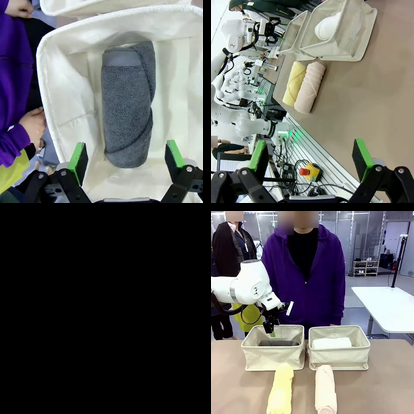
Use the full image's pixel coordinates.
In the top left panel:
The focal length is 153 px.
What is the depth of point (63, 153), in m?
0.220
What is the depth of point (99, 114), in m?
0.309
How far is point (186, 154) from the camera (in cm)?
29.1
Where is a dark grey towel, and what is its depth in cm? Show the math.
Pixel: (126, 105)
Edges: (102, 104), (151, 104)
Span in the image = 151 − 102 = 49 px
Actual span ≈ 7.8 cm
Distance from the camera = focal length × actual span ÷ span in the image = 153 × 7.8 ÷ 49 = 24.4 cm
